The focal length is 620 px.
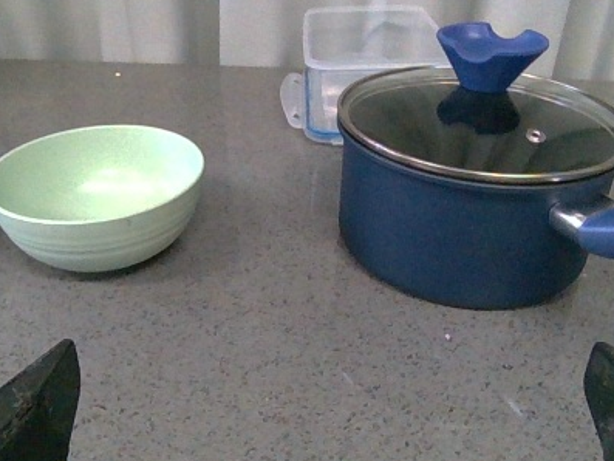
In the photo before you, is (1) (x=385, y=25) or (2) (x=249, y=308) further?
(1) (x=385, y=25)

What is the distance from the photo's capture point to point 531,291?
34.6 cm

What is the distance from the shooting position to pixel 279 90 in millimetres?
662

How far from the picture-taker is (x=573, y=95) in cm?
38.5

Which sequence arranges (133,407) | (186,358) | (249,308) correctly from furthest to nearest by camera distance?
1. (249,308)
2. (186,358)
3. (133,407)

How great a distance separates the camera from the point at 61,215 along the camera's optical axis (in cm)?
40.4

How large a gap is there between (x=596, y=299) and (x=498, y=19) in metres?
0.443

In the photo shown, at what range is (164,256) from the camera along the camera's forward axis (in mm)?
388

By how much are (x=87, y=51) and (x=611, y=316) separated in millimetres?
656

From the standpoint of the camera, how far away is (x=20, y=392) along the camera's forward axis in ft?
0.269

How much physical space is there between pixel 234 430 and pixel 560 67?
650mm

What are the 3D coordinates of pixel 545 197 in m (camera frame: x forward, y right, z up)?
(0.307, 0.116, 0.016)

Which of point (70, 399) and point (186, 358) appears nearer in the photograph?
point (70, 399)

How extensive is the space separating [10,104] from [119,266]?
367 millimetres

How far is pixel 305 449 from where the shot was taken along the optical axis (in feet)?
0.873

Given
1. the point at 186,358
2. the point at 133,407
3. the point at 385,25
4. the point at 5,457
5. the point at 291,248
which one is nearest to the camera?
the point at 5,457

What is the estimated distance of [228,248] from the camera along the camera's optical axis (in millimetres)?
397

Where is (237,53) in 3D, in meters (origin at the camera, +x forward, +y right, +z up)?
(0.728, -0.084, 0.212)

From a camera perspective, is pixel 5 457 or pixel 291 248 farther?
pixel 291 248

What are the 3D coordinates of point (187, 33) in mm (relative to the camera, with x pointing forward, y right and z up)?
(726, -143, 237)

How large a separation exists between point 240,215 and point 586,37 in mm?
518

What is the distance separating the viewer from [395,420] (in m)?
0.282

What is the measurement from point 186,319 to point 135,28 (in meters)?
0.489
